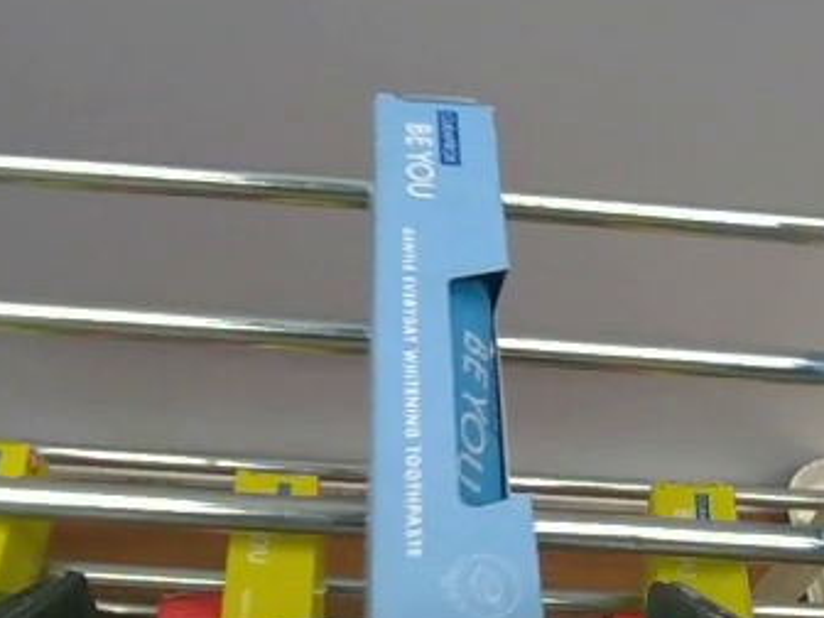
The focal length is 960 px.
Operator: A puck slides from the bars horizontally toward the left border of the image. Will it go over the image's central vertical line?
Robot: No.
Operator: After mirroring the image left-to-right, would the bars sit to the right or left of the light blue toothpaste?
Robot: Right.
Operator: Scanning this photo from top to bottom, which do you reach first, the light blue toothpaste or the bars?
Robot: The bars.
